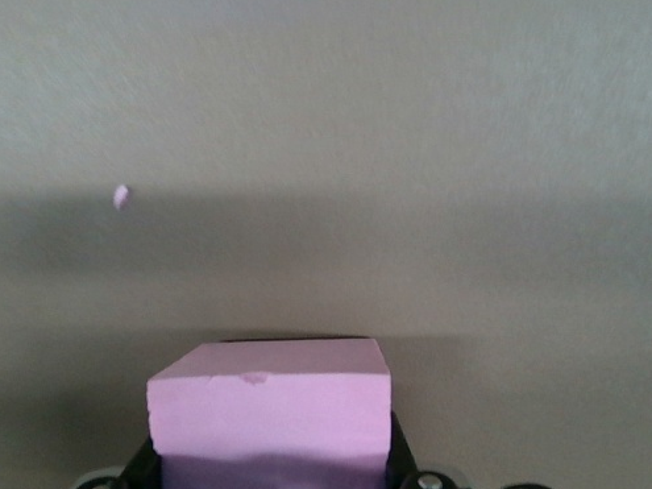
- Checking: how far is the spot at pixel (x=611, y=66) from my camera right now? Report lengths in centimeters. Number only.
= 16.0
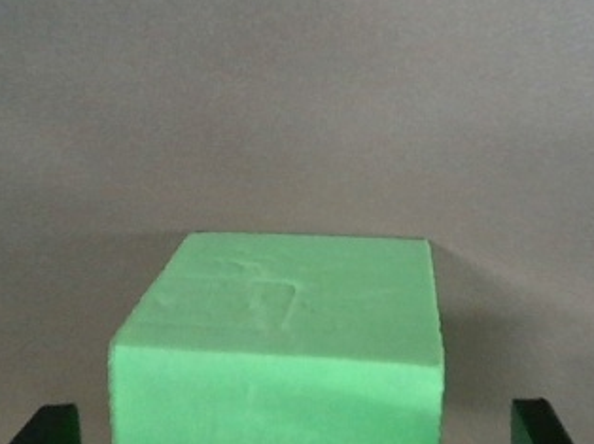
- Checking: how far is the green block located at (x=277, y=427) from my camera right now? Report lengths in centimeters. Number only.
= 12.5
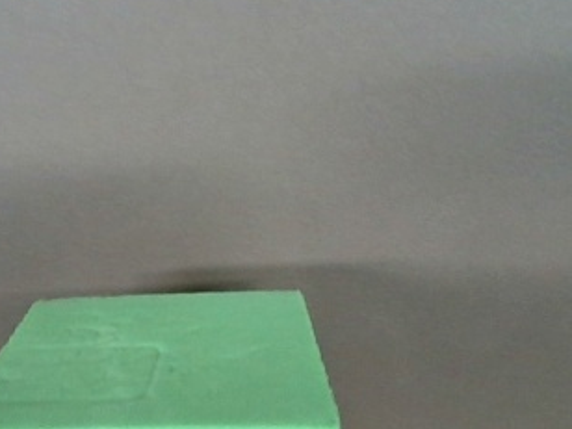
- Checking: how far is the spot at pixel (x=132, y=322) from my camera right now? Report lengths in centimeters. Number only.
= 13.9
